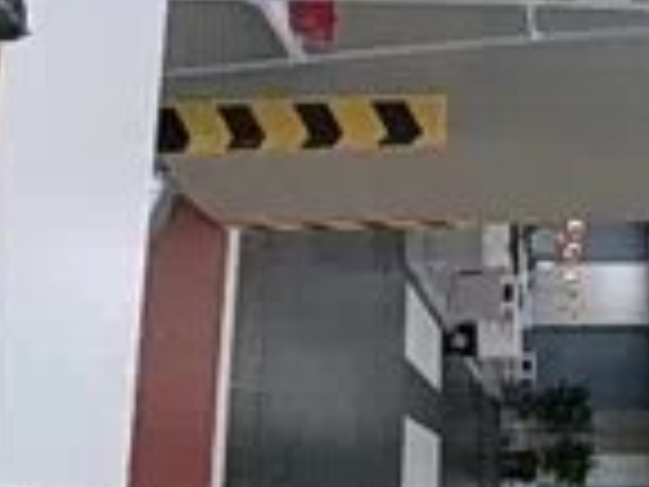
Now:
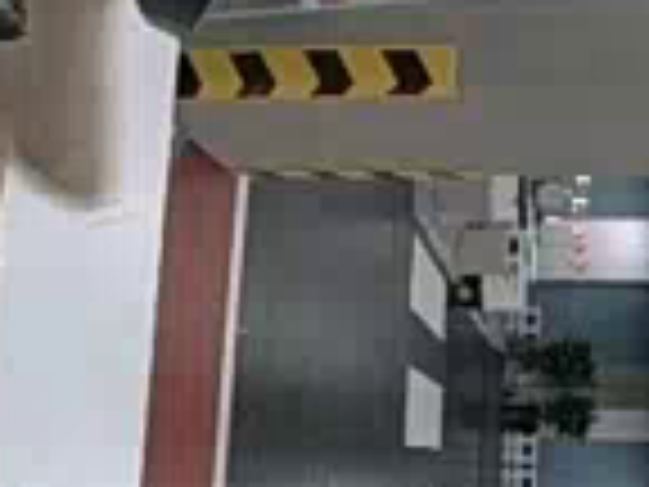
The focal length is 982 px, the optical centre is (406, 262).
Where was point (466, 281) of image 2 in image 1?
[461, 329]
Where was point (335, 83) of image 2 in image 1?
[325, 135]
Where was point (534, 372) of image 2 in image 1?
[530, 419]
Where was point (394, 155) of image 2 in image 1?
[385, 205]
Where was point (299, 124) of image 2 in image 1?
[289, 175]
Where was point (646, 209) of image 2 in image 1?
[639, 254]
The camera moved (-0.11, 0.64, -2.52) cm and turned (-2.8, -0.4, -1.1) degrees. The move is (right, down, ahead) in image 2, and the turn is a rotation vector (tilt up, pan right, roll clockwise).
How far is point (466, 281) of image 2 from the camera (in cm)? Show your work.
Same point in image 1: (461, 329)
Lens distortion: small
Without the rotation = (461, 329) rotated by (2.8, 0.4, 1.1) degrees = (467, 282)
Disparity in x = 467 - 466 = 1 px, too small to triangulate
Depth ~ 877.5 cm
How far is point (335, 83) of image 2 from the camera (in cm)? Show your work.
Same point in image 1: (325, 135)
Lens distortion: small
Without the rotation = (325, 135) rotated by (2.8, 0.4, 1.1) degrees = (334, 84)
Disparity in x = 334 - 335 = -1 px, too small to triangulate
Depth ~ 231.8 cm
